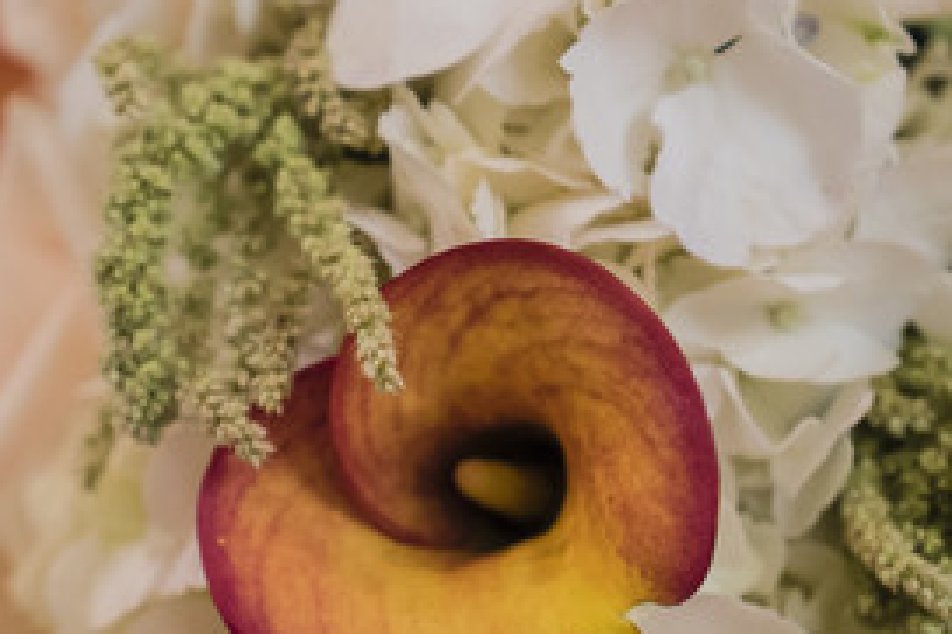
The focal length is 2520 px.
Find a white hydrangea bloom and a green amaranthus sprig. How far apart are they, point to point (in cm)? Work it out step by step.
White hydrangea bloom: at (722, 110), depth ≈ 28.5 cm
Green amaranthus sprig: at (229, 232), depth ≈ 30.7 cm
Gap across the image ≈ 5.8 cm
Depth gap = 30.7 - 28.5 = 2.2 cm
Straight-line distance = √(gap across the image² + depth gap²) = √(5.8² + 2.2²) = 6.2 cm
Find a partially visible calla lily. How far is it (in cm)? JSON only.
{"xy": [470, 509], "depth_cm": 30.0}
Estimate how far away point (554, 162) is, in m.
0.293
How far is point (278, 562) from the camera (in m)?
0.286
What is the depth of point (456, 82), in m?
0.298
